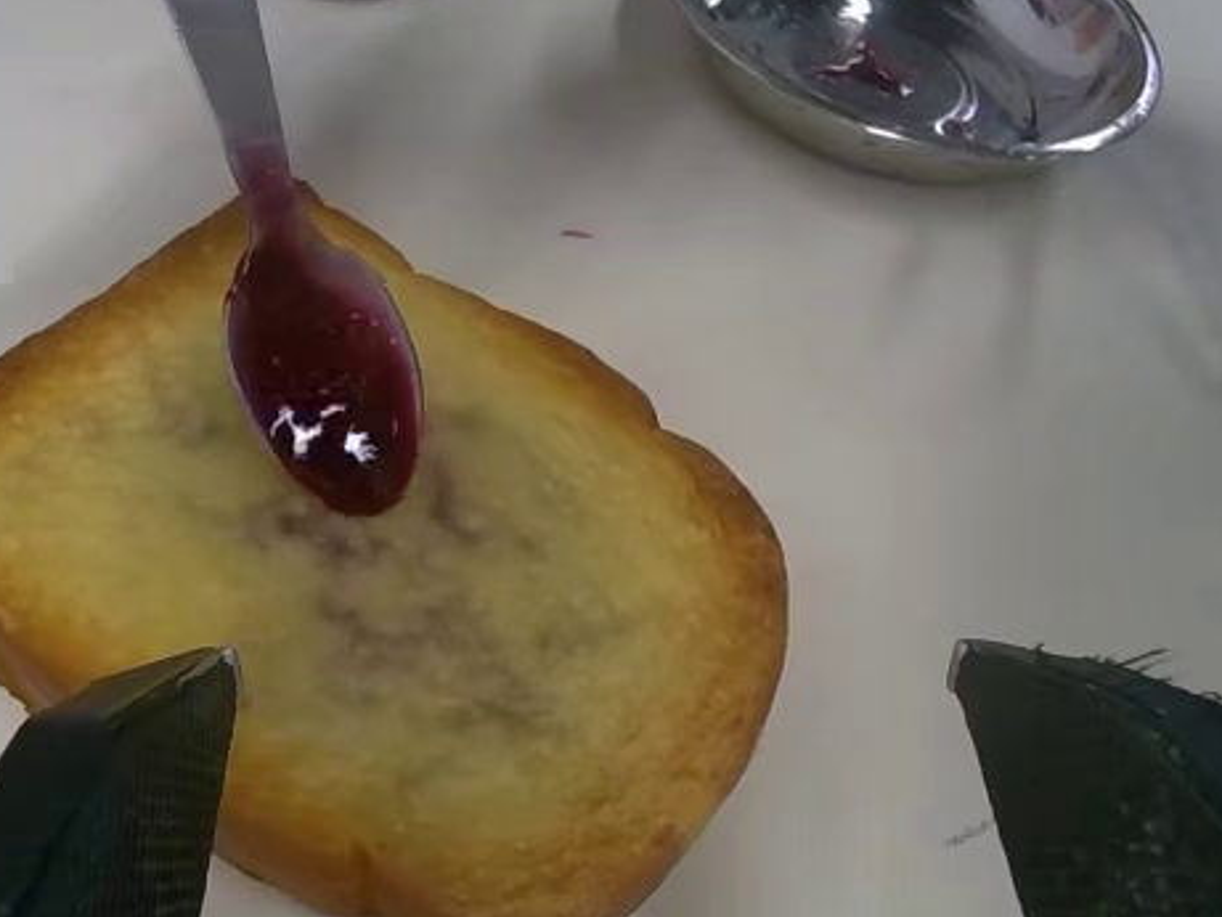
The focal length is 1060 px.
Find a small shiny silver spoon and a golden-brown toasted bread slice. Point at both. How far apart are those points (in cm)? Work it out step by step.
Small shiny silver spoon: at (316, 335), depth ≈ 15.0 cm
Golden-brown toasted bread slice: at (518, 671), depth ≈ 15.8 cm
Difference in the image plane ≈ 5.7 cm
Depth difference = 15.8 - 15.0 = 0.8 cm
Straight-line distance = sqrt(difference in the image plane^2 + depth difference^2) = sqrt(5.7^2 + 0.8^2) = 5.8 cm
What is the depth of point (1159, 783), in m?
0.072
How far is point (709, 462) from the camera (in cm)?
18.4
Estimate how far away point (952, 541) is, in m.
0.210
